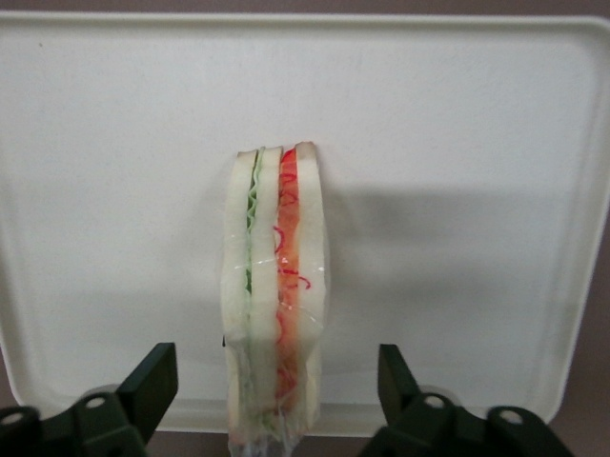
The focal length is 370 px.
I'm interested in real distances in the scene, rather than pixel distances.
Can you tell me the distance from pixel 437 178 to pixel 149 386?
182 millimetres

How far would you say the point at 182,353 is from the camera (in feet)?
0.840

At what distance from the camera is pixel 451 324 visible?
243 mm

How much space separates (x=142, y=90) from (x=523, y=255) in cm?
24.9

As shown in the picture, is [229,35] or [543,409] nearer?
[229,35]

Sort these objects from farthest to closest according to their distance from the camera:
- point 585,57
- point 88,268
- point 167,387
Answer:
point 88,268 > point 585,57 > point 167,387

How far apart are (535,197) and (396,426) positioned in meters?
0.184

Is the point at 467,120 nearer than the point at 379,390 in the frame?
No

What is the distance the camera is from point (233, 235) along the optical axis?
0.185m

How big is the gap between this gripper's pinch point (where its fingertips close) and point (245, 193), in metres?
0.085

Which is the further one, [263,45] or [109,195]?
[109,195]

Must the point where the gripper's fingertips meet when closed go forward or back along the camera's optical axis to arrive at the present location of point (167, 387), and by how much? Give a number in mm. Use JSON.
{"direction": "back", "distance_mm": 21}

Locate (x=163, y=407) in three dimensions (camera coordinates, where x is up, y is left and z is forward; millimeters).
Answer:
(-65, 54, 138)

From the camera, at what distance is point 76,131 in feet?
0.714

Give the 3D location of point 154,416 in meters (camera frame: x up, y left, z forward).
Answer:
(-0.065, 0.054, 0.130)

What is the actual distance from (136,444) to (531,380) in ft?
0.861

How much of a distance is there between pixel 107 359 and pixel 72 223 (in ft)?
0.325

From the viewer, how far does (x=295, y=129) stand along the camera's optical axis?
0.214m

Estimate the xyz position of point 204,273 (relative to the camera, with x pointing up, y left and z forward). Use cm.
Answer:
(-2.6, 6.7, 24.0)

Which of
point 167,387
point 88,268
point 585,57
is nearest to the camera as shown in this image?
point 167,387

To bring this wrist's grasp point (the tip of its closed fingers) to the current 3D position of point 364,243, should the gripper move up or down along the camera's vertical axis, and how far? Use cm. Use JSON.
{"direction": "up", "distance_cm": 4.6}

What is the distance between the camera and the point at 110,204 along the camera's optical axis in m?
0.229

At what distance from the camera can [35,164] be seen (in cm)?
22.3

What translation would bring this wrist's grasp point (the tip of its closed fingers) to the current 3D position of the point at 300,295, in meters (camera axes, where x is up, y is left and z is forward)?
(0.025, -0.009, 0.002)

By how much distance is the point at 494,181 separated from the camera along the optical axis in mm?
218

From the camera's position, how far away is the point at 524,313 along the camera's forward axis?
0.787 ft

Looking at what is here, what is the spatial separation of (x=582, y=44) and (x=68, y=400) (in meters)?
0.399
